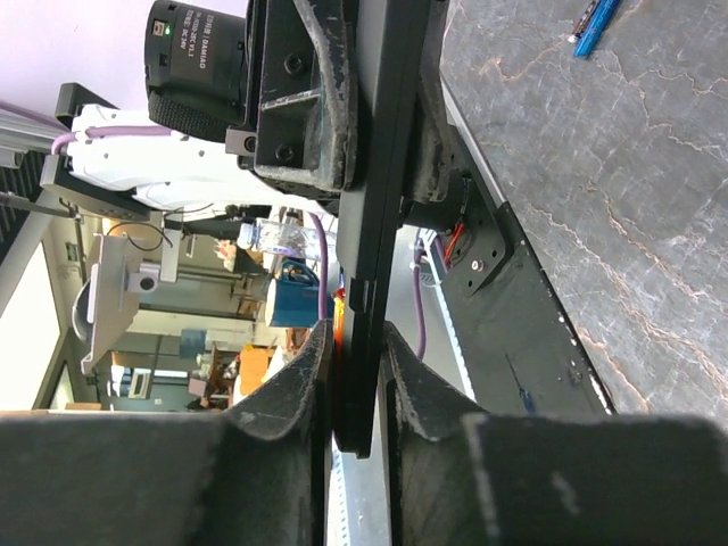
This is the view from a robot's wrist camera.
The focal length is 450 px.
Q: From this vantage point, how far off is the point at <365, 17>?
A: 101 mm
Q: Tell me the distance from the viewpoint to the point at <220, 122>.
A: 244 mm
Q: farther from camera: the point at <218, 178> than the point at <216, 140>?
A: yep
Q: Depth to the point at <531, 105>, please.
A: 371 mm
